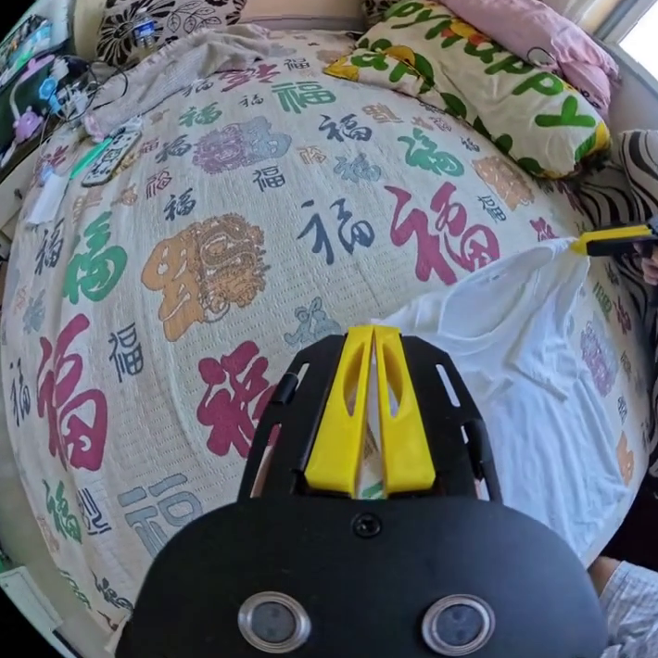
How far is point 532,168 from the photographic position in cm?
44.5

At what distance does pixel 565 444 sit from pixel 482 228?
0.40 m

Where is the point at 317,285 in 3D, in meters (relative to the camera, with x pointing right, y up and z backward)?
(-0.015, 0.052, -0.314)

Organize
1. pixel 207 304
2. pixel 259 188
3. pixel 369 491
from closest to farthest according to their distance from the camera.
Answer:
pixel 369 491
pixel 207 304
pixel 259 188

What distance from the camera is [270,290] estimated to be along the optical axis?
0.31m

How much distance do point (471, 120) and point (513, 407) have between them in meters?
0.71

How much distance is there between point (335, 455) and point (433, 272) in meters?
0.32

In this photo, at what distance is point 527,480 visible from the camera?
0.26m

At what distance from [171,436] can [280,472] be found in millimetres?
264

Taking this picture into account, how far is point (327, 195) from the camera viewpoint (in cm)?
35.8

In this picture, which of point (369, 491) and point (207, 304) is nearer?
point (369, 491)

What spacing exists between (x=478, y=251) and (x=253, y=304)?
0.34 m

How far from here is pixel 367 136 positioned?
0.41 m

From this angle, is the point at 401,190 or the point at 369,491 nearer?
the point at 369,491

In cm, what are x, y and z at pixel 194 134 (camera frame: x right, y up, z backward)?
(-28.0, 36.7, -38.9)

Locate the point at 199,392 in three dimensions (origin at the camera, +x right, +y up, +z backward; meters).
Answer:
(-0.145, -0.070, -0.270)

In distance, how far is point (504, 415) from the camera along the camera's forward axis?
0.953 feet

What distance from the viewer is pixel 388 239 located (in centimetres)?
34.2

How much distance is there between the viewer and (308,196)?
35.5 cm

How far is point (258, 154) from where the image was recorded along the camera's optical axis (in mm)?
377

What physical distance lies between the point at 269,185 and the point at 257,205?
0.139 feet

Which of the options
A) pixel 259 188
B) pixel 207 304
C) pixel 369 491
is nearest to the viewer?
pixel 369 491

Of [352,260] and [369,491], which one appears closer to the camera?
[369,491]
